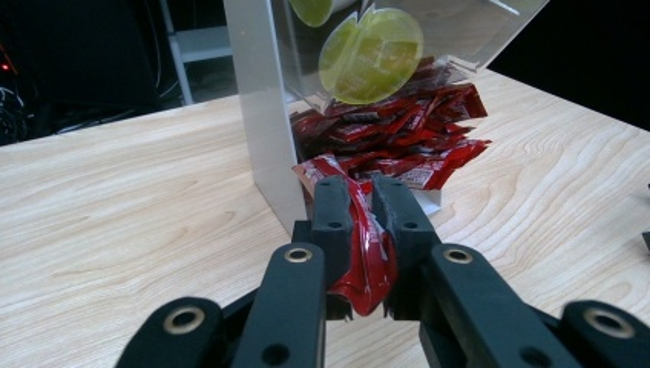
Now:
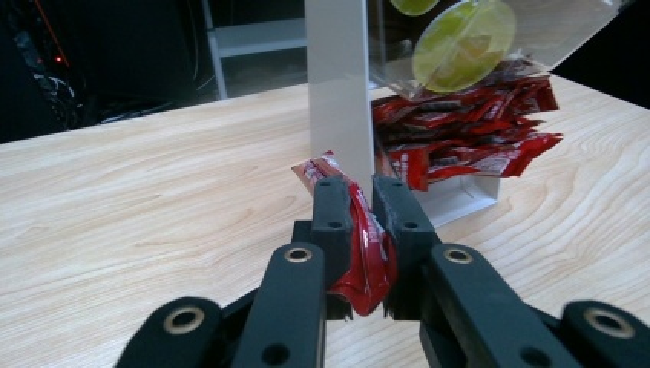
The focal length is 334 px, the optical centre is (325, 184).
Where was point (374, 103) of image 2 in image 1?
[293, 117]
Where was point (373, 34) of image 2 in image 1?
[288, 44]
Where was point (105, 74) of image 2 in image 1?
[59, 82]
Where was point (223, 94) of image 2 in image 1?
[188, 99]
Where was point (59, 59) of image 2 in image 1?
[5, 66]
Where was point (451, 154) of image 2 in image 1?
[375, 167]
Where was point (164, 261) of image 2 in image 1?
[85, 291]
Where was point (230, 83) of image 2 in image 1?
[196, 88]
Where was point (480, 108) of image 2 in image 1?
[400, 119]
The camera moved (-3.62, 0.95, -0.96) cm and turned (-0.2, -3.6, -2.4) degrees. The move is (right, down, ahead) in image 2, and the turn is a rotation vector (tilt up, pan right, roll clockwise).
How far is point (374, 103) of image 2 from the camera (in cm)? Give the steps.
In image 1: (293, 117)
Lens distortion: small
Corrected for the turn = (293, 117) rotated by (0.2, 3.6, 2.4) degrees = (317, 115)
Parallax in x = 317 - 374 = -57 px
Pixels from centre = 317 - 325 = -8 px
Depth = (focal length · move right - pixels from centre · move ahead) / parallax = (334 · (-3.62) - (-8) · (-0.96)) / (-57) = (-1209.08 - 7.68) / (-57) = -1216.76 / (-57) = 21.3 cm
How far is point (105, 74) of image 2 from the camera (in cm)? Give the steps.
In image 1: (59, 82)
Lens distortion: small
Corrected for the turn = (59, 82) rotated by (0.2, 3.6, 2.4) degrees = (96, 75)
Parallax in x = 96 - 105 = -9 px, too small to triangulate
Estimated depth ≈ 158.5 cm
